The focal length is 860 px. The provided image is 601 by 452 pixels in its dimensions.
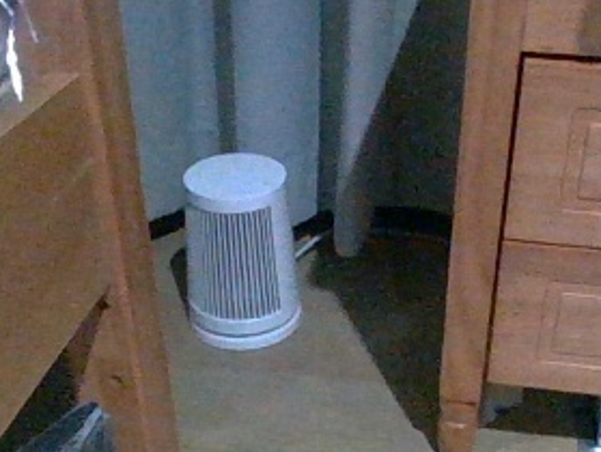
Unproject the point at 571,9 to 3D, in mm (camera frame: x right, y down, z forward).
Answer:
(180, -143, 560)

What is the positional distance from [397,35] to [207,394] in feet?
1.442

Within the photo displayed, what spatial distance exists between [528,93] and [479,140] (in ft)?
0.157

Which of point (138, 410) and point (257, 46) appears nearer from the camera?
point (138, 410)

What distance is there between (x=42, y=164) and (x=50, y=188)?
2.0 cm

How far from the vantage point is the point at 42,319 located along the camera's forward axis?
1.724ft

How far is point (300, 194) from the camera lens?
1065 mm

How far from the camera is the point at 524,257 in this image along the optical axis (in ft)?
2.191

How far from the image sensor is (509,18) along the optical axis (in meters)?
0.565

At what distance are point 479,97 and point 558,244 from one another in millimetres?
139

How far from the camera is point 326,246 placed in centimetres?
114.5

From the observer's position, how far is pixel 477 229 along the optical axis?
0.651 m

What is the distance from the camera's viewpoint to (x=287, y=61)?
3.106 feet

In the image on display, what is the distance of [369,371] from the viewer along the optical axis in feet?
3.037

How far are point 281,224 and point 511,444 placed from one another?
32.7 centimetres

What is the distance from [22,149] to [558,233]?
1.272 feet

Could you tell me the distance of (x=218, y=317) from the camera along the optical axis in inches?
37.36

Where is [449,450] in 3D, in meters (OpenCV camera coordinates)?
(0.139, 0.211, 0.788)

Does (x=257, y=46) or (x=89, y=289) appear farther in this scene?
(x=257, y=46)

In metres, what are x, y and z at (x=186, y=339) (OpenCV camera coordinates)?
(-0.126, 0.127, 0.975)
